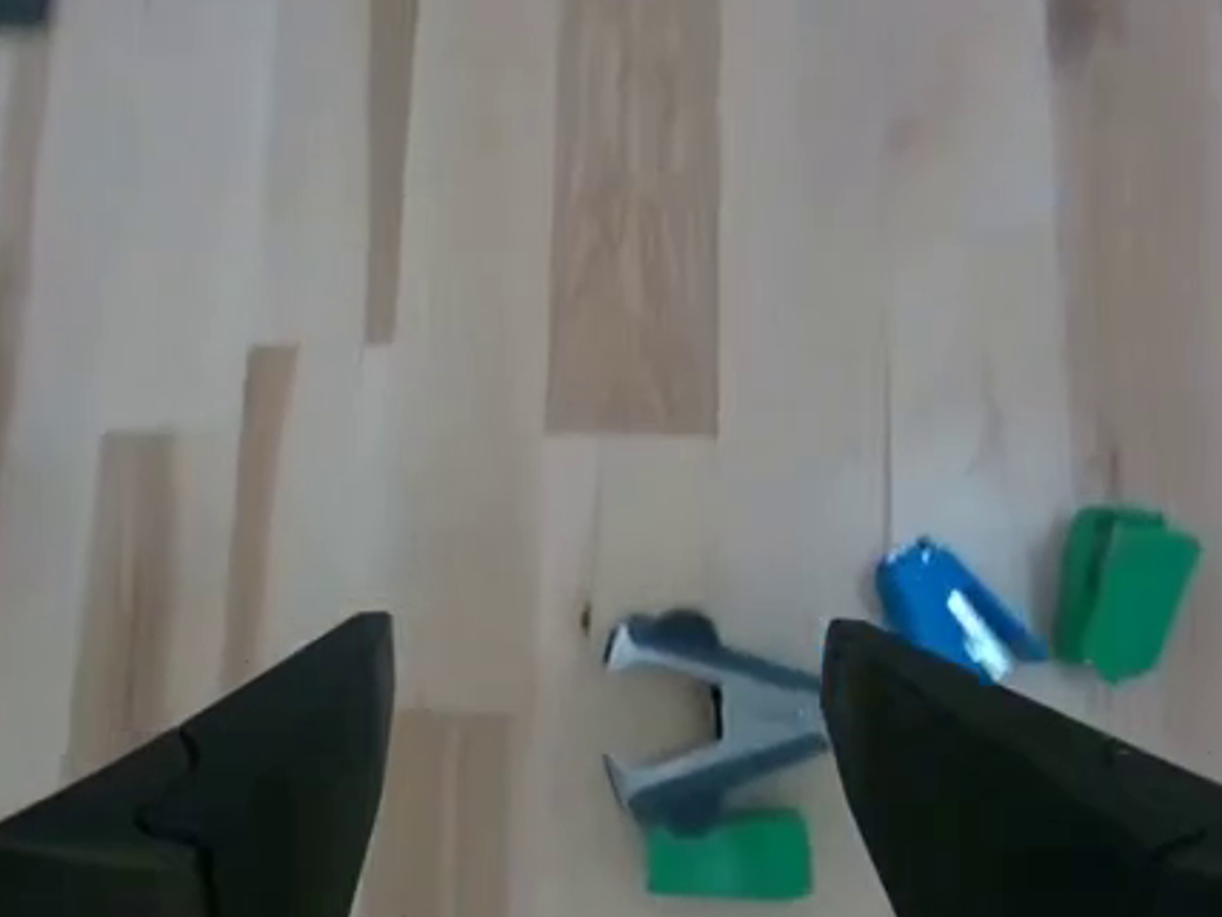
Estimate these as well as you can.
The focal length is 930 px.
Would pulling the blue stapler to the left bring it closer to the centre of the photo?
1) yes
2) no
1)
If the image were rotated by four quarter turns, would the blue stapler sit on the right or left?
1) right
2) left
1)
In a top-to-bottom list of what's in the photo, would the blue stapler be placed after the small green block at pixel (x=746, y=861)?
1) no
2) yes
1)
